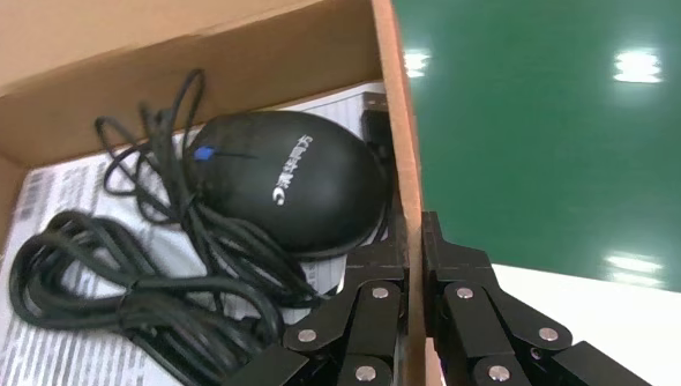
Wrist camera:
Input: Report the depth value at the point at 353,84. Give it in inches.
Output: Approximately 9.8 inches
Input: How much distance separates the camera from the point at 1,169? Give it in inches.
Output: Approximately 11.3 inches
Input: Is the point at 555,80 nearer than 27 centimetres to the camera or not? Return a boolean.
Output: False
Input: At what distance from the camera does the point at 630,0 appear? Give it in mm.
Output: Approximately 440 millimetres
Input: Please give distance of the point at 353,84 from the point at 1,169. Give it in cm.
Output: Approximately 19.6 centimetres
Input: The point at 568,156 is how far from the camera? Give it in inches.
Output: Approximately 15.2 inches
